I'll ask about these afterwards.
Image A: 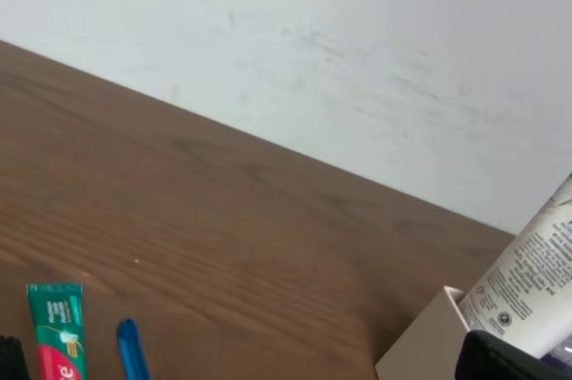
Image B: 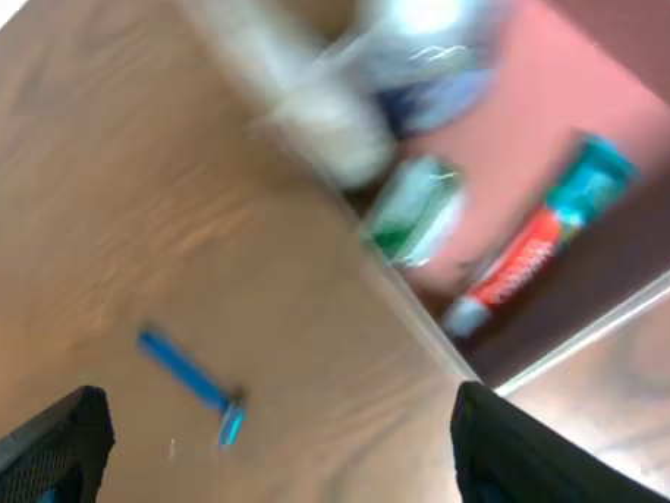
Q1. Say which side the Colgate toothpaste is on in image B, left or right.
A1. right

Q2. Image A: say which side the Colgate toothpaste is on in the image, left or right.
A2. left

